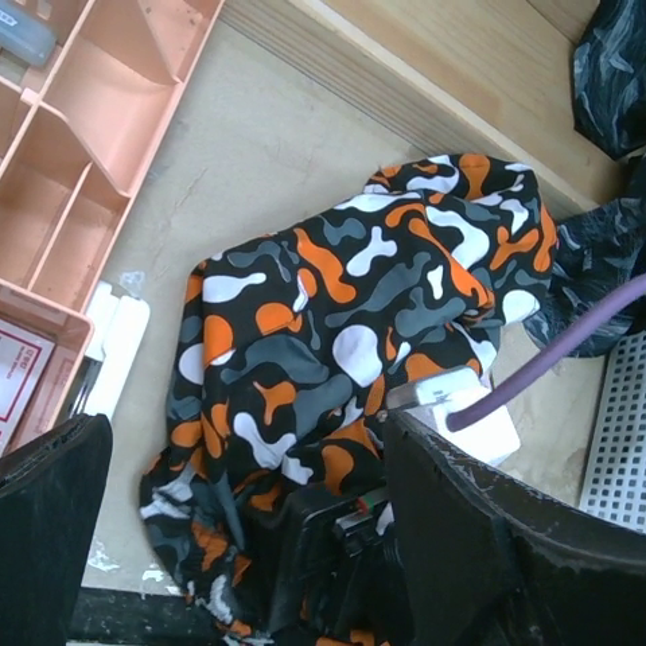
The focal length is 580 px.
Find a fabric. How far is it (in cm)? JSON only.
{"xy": [360, 302], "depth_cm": 36.2}
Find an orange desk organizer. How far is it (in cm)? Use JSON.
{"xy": [50, 137], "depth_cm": 28.0}
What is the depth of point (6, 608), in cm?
9.0
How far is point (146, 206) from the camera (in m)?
0.368
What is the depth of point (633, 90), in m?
0.618
